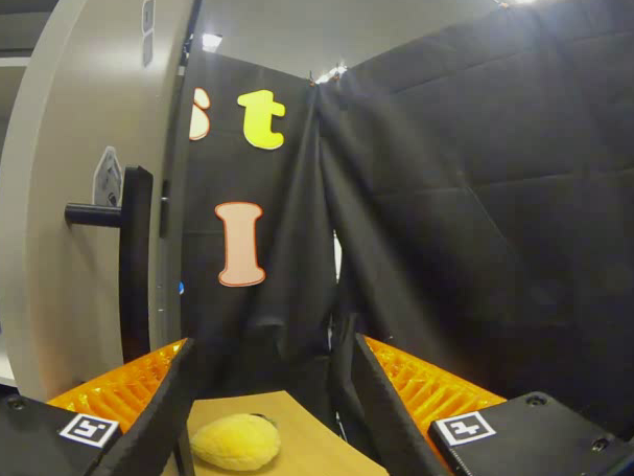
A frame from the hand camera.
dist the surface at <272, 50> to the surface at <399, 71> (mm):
575
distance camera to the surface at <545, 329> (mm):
583
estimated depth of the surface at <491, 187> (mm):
725
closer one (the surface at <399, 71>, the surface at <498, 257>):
surface at <498, 257>
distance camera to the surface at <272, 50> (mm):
1180
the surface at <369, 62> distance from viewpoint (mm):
1080
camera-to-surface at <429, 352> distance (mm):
825
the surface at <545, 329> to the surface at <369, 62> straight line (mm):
1129
